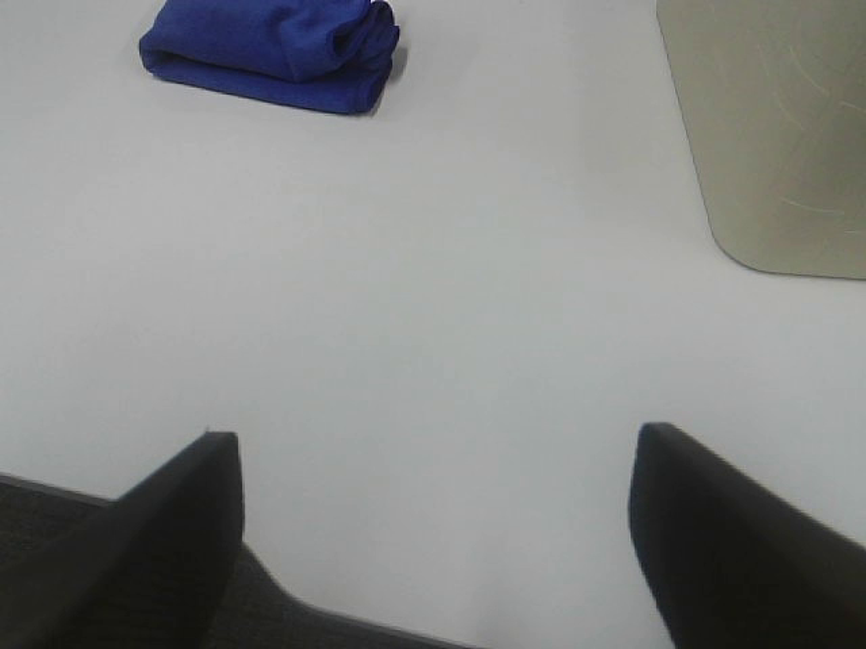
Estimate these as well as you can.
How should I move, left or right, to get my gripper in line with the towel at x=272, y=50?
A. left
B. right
A
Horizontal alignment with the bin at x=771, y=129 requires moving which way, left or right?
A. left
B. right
B
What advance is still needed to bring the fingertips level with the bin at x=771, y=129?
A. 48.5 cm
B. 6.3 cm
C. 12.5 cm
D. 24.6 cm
D
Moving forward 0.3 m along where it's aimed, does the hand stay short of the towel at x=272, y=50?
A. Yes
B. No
A
